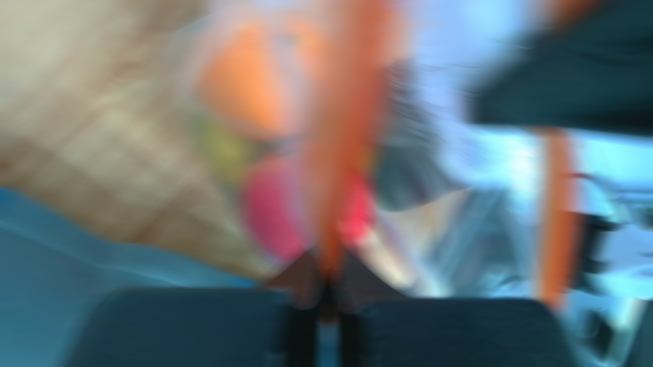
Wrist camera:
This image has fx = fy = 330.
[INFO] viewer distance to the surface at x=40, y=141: 23.3 cm
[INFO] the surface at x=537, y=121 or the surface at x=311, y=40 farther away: The surface at x=311, y=40
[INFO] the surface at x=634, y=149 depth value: 57.9 cm
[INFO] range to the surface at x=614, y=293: 32.9 cm
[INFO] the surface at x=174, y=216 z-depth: 27.8 cm
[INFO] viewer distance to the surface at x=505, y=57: 9.8 cm
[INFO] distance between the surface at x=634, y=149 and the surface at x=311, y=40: 70.3 cm
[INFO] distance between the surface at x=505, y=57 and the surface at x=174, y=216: 26.5 cm
